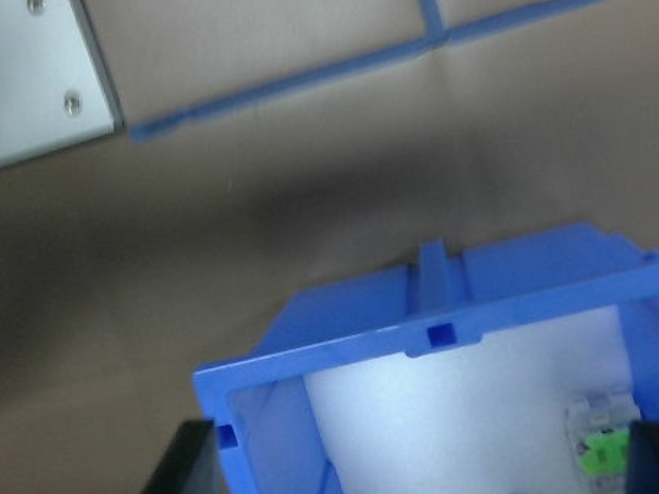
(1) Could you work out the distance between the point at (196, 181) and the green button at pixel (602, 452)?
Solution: Somewhere around 10.2 inches.
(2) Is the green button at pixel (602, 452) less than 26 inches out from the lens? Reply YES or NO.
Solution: YES.
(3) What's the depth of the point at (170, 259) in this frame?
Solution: Close to 15.3 inches.
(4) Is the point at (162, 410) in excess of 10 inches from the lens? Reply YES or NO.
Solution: YES.
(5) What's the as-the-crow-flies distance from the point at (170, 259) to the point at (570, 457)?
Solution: My estimate is 9.7 inches.
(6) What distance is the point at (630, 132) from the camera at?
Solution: That's 13.3 inches.
